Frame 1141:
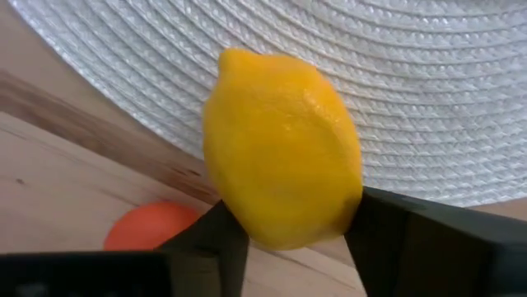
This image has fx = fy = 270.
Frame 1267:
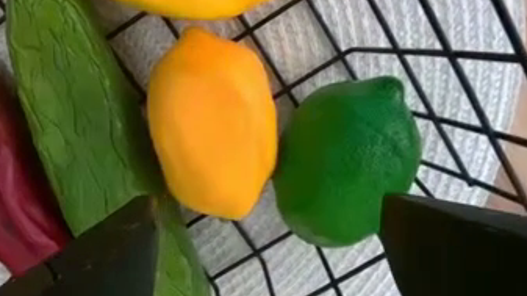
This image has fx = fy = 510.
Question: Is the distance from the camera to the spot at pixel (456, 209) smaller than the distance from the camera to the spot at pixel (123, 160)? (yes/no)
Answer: Yes.

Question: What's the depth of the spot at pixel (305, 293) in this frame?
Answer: It's roughly 24.7 centimetres from the lens.

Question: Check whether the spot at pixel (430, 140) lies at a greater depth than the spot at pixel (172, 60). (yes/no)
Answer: Yes.

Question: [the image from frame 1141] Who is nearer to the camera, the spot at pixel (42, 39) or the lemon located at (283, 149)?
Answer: The lemon located at (283, 149) is closest.

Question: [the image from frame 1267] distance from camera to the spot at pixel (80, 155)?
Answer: The spot at pixel (80, 155) sits about 17.4 centimetres away.

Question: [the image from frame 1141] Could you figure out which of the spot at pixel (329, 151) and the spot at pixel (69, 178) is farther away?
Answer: The spot at pixel (69, 178) is further away.

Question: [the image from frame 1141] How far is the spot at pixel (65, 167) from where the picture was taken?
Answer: About 12.2 centimetres from the camera.

